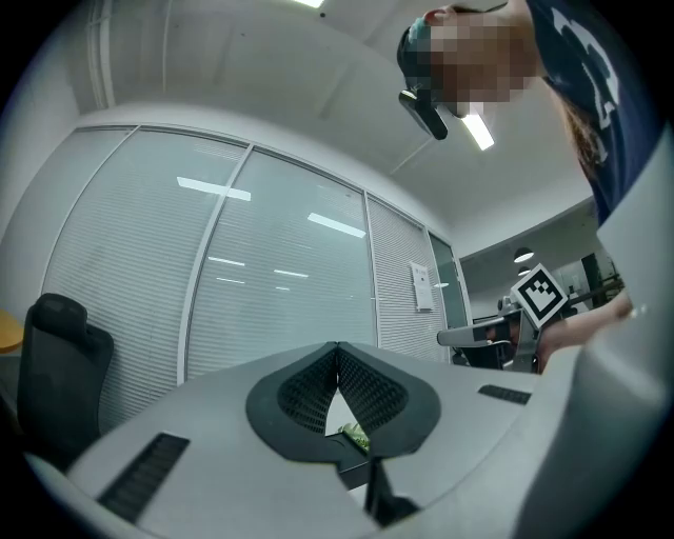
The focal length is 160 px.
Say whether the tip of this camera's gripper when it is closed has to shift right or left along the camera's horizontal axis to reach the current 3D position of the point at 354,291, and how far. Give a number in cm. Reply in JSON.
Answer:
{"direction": "right", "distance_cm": 11.1}

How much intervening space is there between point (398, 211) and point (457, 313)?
5.312 feet

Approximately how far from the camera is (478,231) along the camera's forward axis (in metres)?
2.178

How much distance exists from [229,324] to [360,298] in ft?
2.571

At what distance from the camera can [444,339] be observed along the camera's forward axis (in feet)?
0.632

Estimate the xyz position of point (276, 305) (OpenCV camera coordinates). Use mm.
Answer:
(-304, 195, 766)

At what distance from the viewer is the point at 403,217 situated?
1771mm

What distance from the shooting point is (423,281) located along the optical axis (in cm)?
151.8

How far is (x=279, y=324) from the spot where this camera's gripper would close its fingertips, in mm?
737

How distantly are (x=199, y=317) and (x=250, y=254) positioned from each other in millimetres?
394

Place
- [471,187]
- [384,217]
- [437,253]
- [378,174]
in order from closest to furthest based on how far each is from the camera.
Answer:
[384,217] < [378,174] < [437,253] < [471,187]

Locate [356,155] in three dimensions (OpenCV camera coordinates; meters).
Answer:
(0.245, -1.374, 1.700)

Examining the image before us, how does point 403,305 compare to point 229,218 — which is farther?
point 403,305

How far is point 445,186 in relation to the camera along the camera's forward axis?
2546 millimetres

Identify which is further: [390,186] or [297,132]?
[390,186]

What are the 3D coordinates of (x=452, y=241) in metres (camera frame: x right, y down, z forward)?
(2.109, -0.473, 2.506)

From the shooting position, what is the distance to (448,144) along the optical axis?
5.994ft

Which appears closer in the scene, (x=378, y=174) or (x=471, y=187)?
(x=378, y=174)

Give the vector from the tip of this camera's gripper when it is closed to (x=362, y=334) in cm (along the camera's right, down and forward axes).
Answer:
(16.2, 37.8, 86.3)

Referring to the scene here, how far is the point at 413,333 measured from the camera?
1.221 meters

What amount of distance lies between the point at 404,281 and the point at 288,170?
1358mm

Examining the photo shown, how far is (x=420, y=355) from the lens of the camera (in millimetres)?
1194

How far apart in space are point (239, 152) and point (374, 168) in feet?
5.094

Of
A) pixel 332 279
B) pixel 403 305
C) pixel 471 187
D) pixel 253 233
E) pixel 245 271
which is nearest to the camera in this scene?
pixel 245 271

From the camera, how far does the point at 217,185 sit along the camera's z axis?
2.501 feet

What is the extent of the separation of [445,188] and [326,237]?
3016 millimetres

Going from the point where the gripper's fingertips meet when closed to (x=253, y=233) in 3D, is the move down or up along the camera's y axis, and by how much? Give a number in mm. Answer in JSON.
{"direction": "up", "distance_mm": 245}
